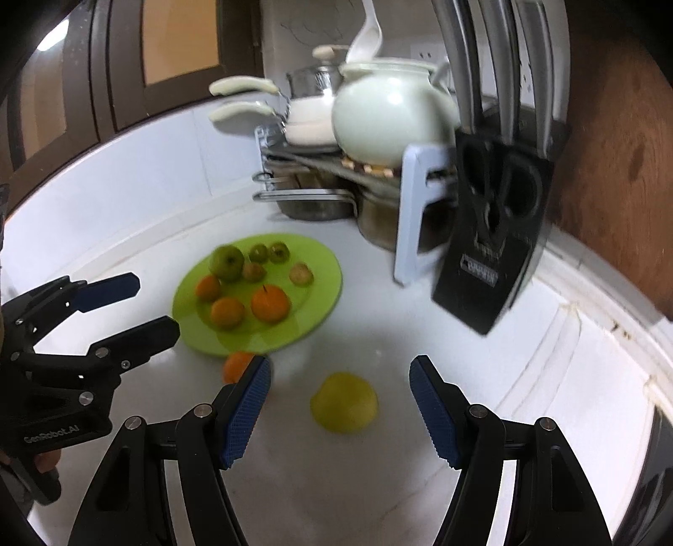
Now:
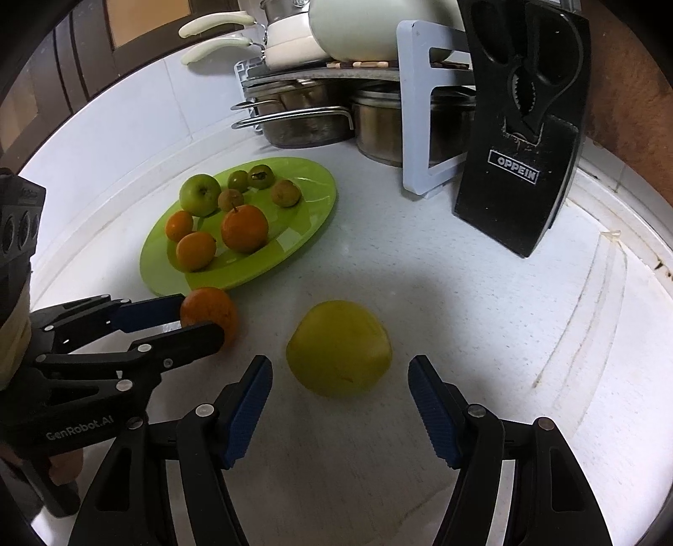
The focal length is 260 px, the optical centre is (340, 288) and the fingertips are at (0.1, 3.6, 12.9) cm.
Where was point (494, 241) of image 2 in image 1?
[460, 323]
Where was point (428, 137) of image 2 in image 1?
[417, 240]
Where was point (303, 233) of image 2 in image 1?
[315, 312]
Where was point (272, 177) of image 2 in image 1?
[288, 254]
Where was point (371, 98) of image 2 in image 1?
[374, 193]
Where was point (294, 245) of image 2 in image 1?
[308, 325]
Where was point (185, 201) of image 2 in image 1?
[214, 267]
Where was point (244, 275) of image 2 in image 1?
[270, 345]
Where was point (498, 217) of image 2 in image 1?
[465, 306]
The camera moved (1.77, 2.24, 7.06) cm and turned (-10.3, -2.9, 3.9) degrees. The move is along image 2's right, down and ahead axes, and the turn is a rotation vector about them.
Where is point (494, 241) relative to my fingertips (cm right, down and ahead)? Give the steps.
Same point in image 1: (460, 323)
Lens distortion: too large to triangulate
Depth by eye ≈ 19.3 cm
Right of the camera ≈ 13.2 cm
Down from the camera ≈ -4.1 cm
From the fingertips = (right, down, depth) − fingertips = (13.2, -4.1, 19.3) − (0.1, 3.6, 12.9) = (13.1, -7.7, 6.4) cm
Between the fingers? no
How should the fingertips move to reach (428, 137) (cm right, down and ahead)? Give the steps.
Same point in image 1: (417, 240)
Lens distortion: too large to triangulate
Depth by eye ≈ 18.0 cm
Right of the camera ≈ 7.3 cm
Down from the camera ≈ -12.6 cm
From the fingertips = (right, down, depth) − fingertips = (7.3, -12.6, 18.0) − (0.1, 3.6, 12.9) = (7.2, -16.2, 5.1) cm
Between the fingers? no
